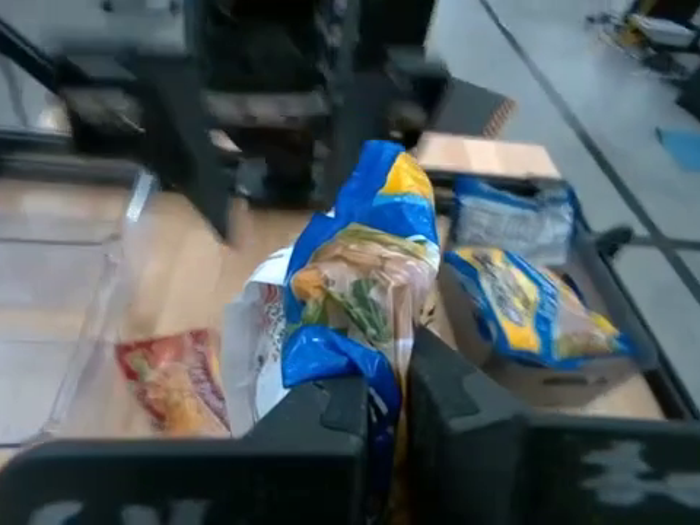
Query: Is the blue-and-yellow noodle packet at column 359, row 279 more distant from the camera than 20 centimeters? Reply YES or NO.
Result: NO
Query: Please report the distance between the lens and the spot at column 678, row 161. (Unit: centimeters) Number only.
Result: 250.2
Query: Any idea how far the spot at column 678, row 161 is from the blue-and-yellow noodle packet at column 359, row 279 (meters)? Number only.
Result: 2.988
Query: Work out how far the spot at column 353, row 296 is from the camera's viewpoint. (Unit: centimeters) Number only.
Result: 8.7
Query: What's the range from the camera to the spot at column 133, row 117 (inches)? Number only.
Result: 8.1
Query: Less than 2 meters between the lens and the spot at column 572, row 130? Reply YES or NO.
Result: NO
